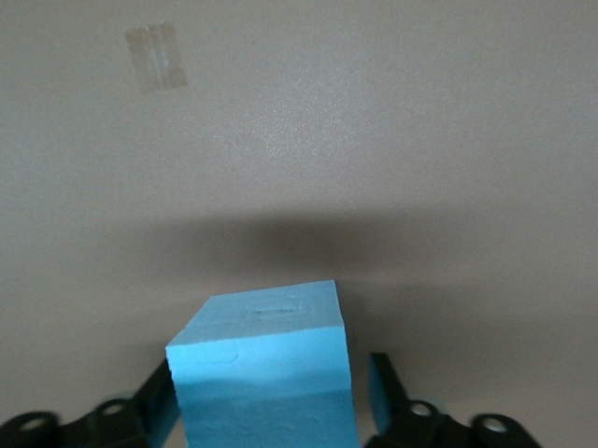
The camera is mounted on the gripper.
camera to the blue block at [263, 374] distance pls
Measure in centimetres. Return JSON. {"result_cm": 11.2}
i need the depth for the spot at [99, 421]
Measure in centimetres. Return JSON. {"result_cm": 10.3}
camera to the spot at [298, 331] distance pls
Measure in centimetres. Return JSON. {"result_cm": 11.1}
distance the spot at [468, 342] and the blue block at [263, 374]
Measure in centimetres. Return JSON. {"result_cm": 10.2}
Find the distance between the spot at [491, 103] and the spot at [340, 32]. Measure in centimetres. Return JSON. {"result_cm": 6.8}
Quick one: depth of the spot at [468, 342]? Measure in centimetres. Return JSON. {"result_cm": 16.4}
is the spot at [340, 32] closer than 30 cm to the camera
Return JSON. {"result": true}
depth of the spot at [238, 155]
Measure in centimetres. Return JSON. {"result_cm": 15.2}
